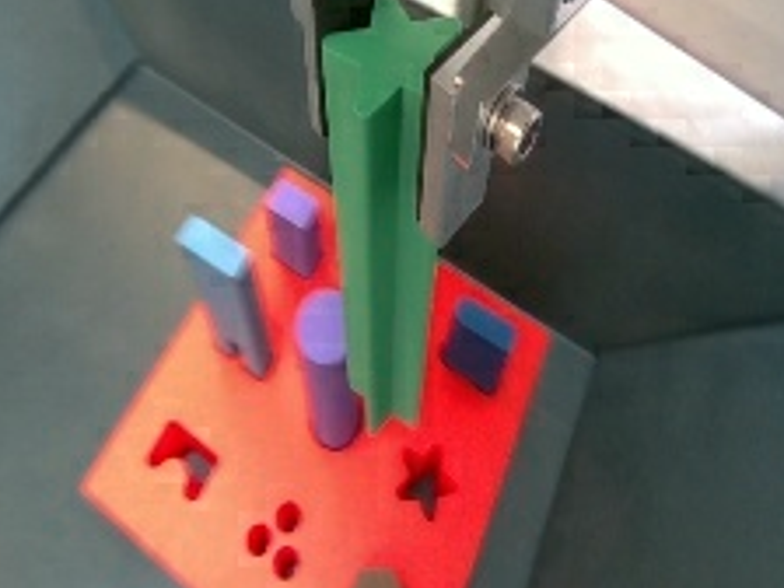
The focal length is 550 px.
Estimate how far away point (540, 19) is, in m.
0.10
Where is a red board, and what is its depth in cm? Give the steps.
Location: (260, 449)
Edges: (169, 350), (479, 548)
Size in pixels = √((479 − 169)² + (548 − 350)²) = 368 px
True size ≈ 23.0 cm
Distance from the camera = focal length × true size ÷ size in pixels = 550 × 23.0 ÷ 368 = 34.4 cm
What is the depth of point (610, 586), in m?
0.33
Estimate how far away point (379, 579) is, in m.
0.28
